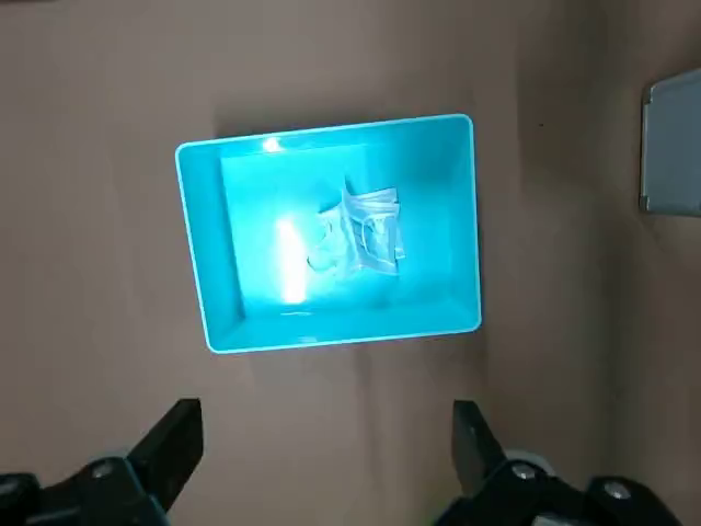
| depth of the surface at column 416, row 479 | 64 cm. |
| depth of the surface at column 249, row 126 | 55 cm. |
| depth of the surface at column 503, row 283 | 58 cm. |
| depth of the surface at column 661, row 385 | 60 cm. |
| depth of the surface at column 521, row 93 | 54 cm. |
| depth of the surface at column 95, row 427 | 63 cm. |
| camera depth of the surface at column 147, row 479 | 11 cm. |
